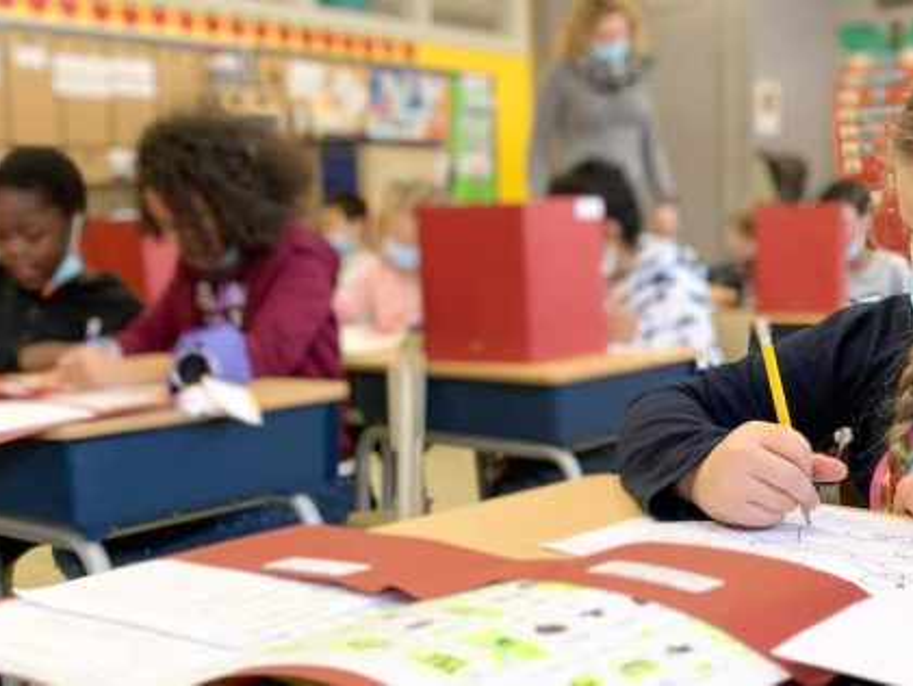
What's the yellow pencil @ (775, 385)'s width? No need to be exact.
6 mm
The paper on desk @ (846, 548) is how far from the yellow pencil @ (775, 385)? No need to be exact.
138 mm
Find the depth of the paper on desk @ (846, 548). No need to be exact.
968 mm
